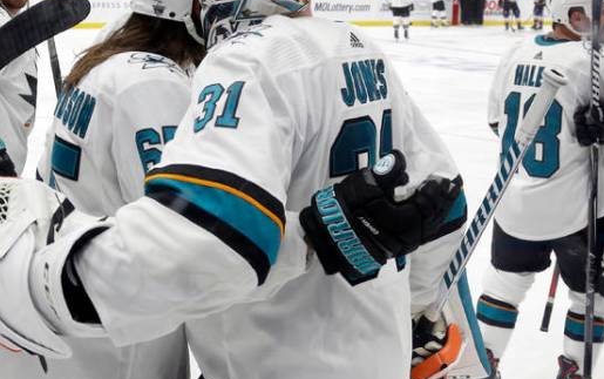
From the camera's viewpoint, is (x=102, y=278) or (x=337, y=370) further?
(x=337, y=370)

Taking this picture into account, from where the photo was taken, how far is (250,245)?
3.70 ft

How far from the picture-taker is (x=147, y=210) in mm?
1109

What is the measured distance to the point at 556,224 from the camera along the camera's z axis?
3.58 meters

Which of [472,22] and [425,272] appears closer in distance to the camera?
[425,272]

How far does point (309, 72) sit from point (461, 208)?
495 millimetres

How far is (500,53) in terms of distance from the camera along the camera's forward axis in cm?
1507

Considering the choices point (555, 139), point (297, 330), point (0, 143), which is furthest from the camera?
point (555, 139)

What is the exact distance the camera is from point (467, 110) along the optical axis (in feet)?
31.6

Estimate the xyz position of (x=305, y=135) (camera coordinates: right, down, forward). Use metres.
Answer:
(0.00, -0.07, 1.35)

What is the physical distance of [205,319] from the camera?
4.97ft

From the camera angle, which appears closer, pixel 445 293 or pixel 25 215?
pixel 25 215

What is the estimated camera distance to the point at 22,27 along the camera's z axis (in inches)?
65.0

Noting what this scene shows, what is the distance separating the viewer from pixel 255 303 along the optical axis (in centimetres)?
146

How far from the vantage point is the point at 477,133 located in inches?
335

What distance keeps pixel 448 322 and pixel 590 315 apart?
1772 mm

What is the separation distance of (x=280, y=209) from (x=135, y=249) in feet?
0.62

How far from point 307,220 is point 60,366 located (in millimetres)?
756

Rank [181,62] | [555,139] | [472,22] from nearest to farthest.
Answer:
1. [181,62]
2. [555,139]
3. [472,22]

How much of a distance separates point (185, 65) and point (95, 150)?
322 mm

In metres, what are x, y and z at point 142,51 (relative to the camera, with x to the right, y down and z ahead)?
(-0.31, -0.27, 1.95)

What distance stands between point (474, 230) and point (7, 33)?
986 mm

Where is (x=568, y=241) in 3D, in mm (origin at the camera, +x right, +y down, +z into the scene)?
(951, 186, 3630)
